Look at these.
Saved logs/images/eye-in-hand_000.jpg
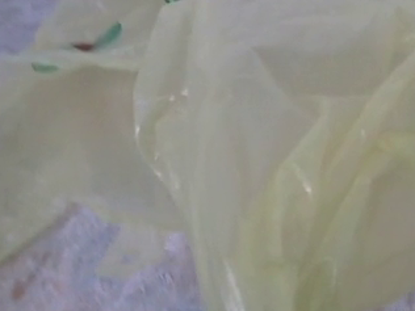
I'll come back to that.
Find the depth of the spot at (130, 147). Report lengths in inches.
Roughly 12.9 in.

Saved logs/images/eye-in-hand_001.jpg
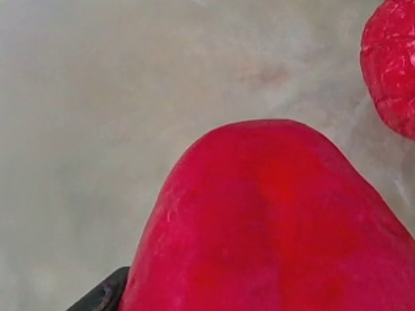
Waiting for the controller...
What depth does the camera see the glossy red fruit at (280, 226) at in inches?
Roughly 3.2 in.

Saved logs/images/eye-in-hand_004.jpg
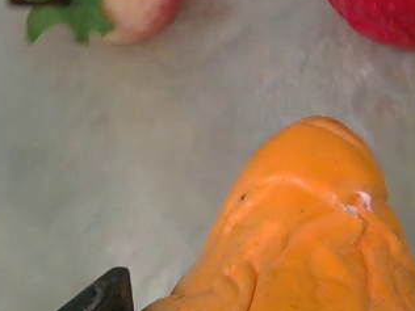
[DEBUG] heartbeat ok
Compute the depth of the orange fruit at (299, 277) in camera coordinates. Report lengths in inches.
Roughly 3.1 in.

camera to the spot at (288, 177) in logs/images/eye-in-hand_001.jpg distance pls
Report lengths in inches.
Roughly 3.5 in.

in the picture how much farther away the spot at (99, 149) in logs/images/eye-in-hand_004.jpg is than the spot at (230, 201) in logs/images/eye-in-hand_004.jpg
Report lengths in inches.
Roughly 3.8 in.

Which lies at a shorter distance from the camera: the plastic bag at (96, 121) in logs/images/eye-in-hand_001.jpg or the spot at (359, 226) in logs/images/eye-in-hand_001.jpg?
The spot at (359, 226) in logs/images/eye-in-hand_001.jpg.

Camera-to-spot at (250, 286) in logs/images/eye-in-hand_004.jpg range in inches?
Roughly 3.1 in.

